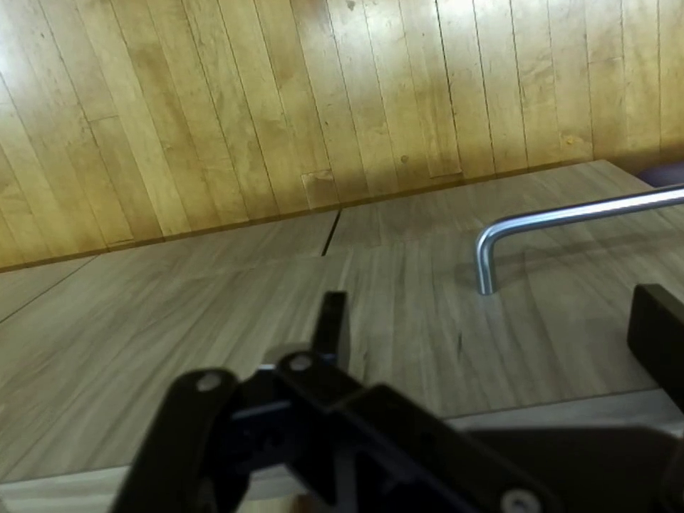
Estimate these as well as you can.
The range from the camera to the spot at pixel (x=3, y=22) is 904 millimetres.
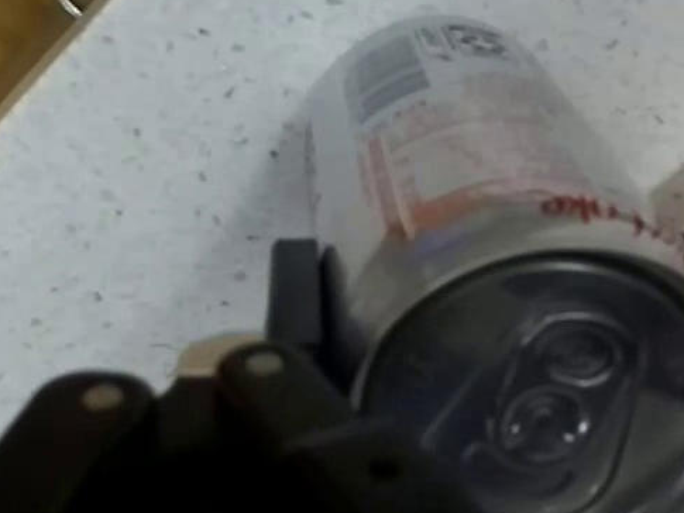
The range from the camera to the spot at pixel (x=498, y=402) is 136 millimetres.
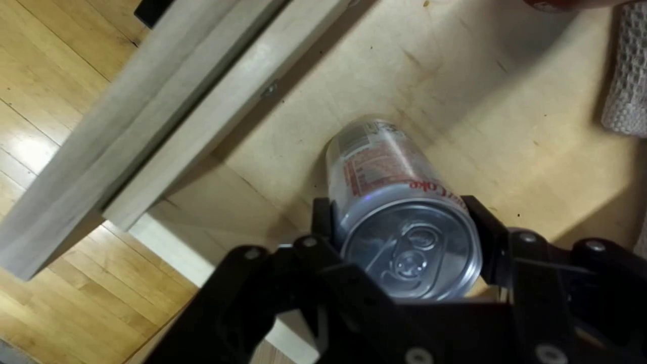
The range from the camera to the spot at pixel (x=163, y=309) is 1225 millimetres.
